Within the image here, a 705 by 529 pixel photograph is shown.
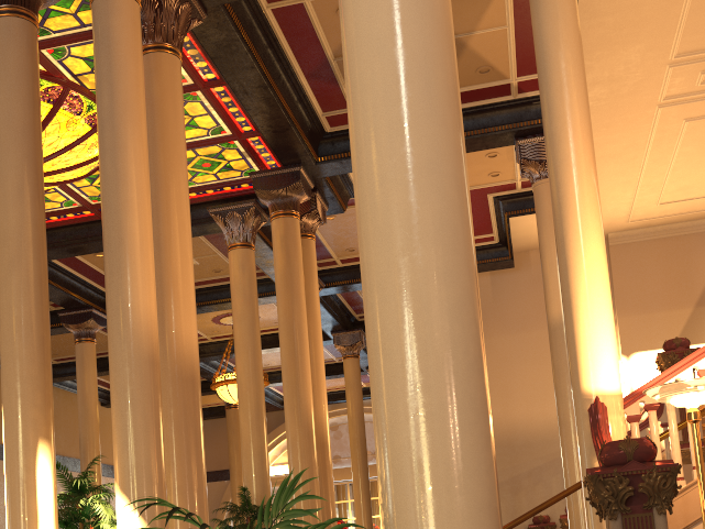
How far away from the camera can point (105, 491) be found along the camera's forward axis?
24.9 feet

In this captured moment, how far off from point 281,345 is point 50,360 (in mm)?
4793

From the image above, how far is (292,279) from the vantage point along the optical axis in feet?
38.3

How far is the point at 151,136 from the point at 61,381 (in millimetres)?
15320

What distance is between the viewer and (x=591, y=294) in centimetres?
692

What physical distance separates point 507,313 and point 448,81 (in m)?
14.4

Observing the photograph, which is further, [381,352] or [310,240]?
[310,240]

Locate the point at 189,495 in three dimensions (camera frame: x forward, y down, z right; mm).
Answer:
(7099, 1740, -1217)

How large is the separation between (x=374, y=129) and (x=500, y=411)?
46.6 feet

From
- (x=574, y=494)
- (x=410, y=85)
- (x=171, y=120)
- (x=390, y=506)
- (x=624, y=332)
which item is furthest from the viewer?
(x=624, y=332)

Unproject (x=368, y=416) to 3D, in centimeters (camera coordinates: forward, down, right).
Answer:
(2828, 450, 56)

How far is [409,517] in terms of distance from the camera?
2579 mm

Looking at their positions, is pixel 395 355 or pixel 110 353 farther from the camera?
pixel 110 353

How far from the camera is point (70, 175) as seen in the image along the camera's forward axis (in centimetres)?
1138

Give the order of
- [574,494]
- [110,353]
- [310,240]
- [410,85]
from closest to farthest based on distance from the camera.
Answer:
1. [410,85]
2. [110,353]
3. [574,494]
4. [310,240]

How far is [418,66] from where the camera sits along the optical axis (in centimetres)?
296

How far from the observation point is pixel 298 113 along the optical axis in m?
11.1

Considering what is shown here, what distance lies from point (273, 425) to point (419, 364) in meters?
26.7

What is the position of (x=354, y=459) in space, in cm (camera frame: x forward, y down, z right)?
(1924, 395, 10)

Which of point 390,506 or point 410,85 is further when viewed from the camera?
point 410,85

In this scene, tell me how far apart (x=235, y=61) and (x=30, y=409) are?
425cm

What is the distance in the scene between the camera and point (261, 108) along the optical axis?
10.5 metres

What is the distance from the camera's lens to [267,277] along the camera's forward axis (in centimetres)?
1693
